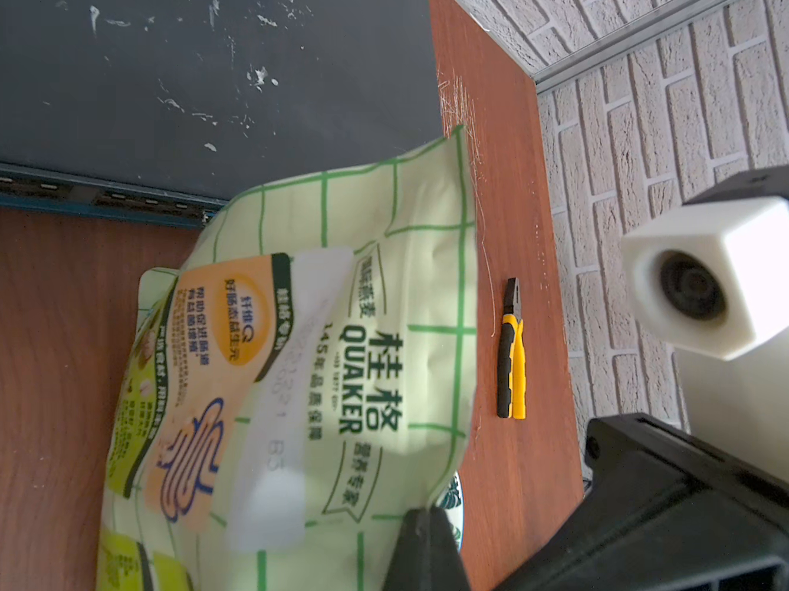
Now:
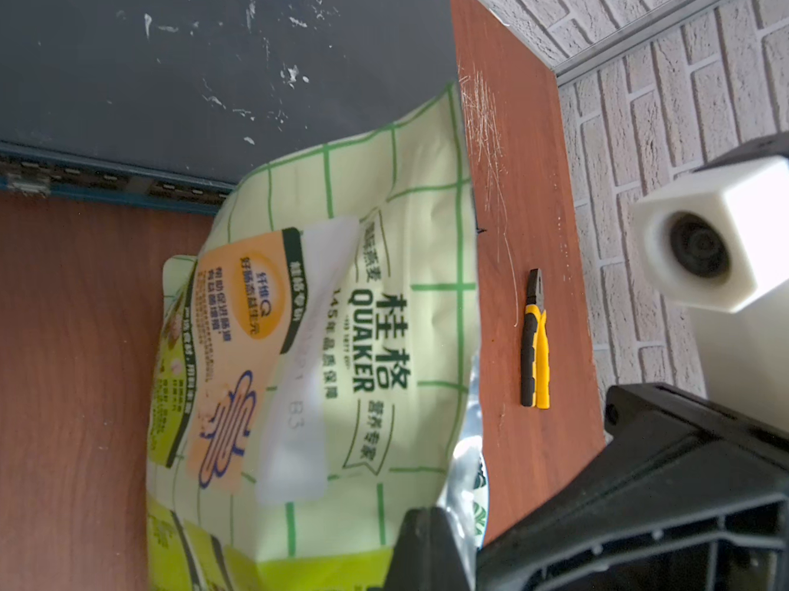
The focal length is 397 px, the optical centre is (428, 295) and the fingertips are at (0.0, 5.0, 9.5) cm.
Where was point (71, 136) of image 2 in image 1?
[0, 140]
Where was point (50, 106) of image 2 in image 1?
out of view
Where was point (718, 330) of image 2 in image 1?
[709, 372]
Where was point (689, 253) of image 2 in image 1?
[680, 292]
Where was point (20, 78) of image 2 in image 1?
out of view
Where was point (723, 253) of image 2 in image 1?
[719, 297]
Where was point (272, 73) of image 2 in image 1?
[237, 75]
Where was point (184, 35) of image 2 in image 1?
[137, 31]
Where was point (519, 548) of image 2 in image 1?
out of view
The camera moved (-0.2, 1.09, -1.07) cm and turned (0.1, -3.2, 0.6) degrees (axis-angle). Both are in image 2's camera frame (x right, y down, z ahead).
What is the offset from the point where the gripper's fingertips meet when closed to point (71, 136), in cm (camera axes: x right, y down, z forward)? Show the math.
In image 1: (0, 140)
Lens distortion: small
Without the rotation = (0, 140) rotated by (-0.1, 3.2, -0.6) degrees = (44, 153)
Shift in x = 44 - 71 = -27 px
Pixels from centre = 44 - 428 = -384 px
Depth = (focal length * move right - pixels from centre * move ahead) / shift = (397 * (-0.2) - (-384) * (-1.07)) / (-27) = (-79.4 - 410.88) / (-27) = -490.28 / (-27) = 18.2 cm
Right of the camera ≈ -16.4 cm
Down from the camera ≈ -6.9 cm
Offset = (right, down, depth) - fingertips = (-16.4, -6.9, 18.2) - (0.0, 5.0, 9.5) = (-16.4, -11.9, 8.7) cm
Would the fingertips close on that exact spot? no
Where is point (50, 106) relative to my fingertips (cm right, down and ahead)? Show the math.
In image 1: out of view, so can't triangulate
Depth by eye ≈ 17.0 cm
Right of the camera ≈ -16.2 cm
Down from the camera ≈ -7.6 cm
Offset = (right, down, depth) - fingertips = (-16.2, -7.6, 17.0) - (0.0, 5.0, 9.5) = (-16.2, -12.6, 7.5) cm
Would the fingertips close on that exact spot? no
